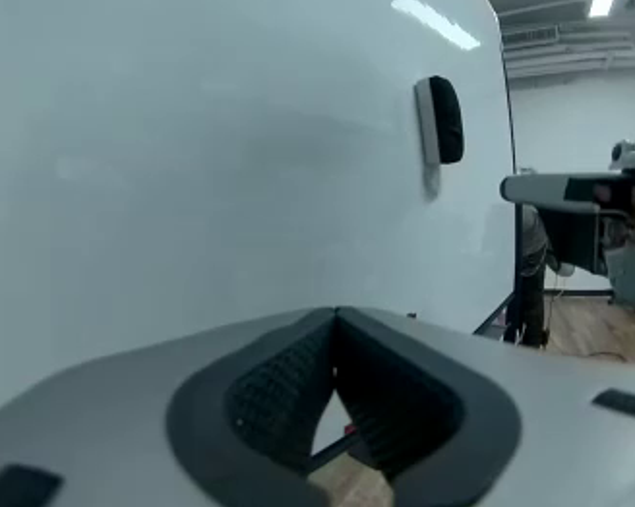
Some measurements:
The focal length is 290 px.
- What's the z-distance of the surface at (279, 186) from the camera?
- 20 cm.
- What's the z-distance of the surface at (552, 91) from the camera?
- 277 cm.
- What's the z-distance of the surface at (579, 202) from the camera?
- 19 cm.
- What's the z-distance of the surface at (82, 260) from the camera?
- 13 cm.
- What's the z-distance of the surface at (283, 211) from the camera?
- 21 cm.
